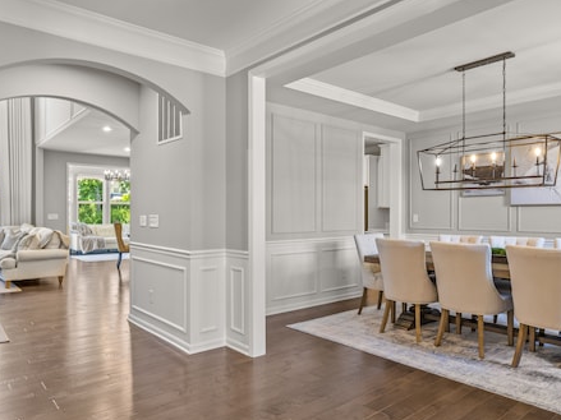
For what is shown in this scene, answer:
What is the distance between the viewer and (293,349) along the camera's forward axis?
12.6ft

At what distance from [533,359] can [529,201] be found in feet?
8.40

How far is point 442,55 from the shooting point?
13.0 feet

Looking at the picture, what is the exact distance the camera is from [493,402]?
2.72m

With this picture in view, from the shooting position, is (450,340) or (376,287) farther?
(376,287)

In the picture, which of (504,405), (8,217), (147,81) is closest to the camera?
(504,405)

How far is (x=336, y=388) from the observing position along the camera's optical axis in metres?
2.97

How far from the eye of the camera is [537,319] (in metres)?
3.12

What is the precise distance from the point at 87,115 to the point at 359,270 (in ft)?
15.5

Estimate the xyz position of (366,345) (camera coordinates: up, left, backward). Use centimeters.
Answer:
(-119, -75, -389)

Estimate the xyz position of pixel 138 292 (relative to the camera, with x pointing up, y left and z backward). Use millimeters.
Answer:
(-875, 1487, -4719)

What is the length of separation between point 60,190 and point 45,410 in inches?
395

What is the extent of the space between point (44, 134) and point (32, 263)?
409cm

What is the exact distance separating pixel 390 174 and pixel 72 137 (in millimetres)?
6522

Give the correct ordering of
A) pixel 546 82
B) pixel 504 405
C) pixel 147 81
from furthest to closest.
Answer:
pixel 546 82
pixel 147 81
pixel 504 405

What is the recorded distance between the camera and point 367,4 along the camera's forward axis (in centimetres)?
273

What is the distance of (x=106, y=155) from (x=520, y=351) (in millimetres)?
11285

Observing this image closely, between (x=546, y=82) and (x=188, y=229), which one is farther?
(x=546, y=82)

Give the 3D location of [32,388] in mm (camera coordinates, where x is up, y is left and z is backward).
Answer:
(-1196, 1653, -3006)

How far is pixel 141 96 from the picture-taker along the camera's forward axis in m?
4.70

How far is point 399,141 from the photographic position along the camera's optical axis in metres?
6.67

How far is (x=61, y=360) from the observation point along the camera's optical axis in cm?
357
